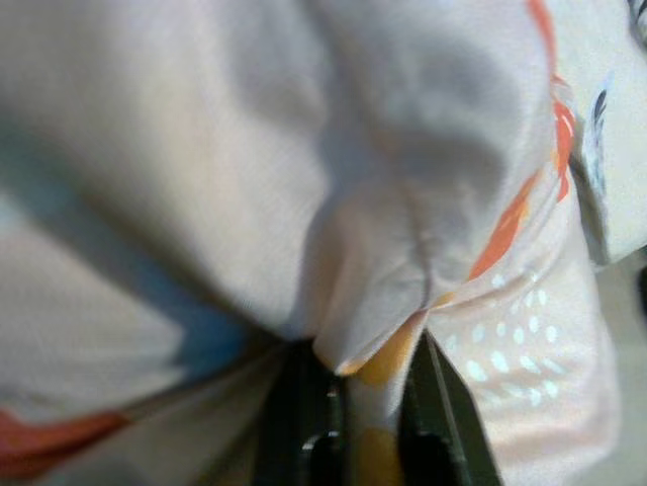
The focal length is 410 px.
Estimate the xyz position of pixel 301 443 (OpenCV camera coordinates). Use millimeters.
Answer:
(-4, 34, 68)

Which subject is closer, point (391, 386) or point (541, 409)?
point (391, 386)

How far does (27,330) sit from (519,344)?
12.9 cm

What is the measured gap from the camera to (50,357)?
7.3 centimetres

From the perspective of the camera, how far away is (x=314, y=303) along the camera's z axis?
7.8 centimetres

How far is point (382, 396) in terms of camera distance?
73 mm

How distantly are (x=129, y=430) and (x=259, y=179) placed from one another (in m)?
0.057

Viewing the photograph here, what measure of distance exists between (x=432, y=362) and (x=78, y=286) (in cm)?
6.5

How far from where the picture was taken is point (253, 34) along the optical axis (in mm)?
62

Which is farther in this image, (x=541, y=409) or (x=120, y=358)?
(x=541, y=409)

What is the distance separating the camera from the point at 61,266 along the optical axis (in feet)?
0.230

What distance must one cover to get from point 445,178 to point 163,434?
7.3 cm

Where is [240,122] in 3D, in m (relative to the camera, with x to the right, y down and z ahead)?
(-0.014, -0.019, 0.066)

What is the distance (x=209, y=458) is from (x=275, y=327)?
1.16 inches

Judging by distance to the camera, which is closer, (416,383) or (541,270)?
(416,383)

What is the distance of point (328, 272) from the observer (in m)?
0.076

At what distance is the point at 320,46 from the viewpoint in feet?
0.208

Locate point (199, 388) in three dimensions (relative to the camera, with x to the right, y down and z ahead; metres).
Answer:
(-0.027, 0.031, 0.086)

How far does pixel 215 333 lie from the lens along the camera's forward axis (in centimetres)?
8.1

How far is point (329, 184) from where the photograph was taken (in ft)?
0.236
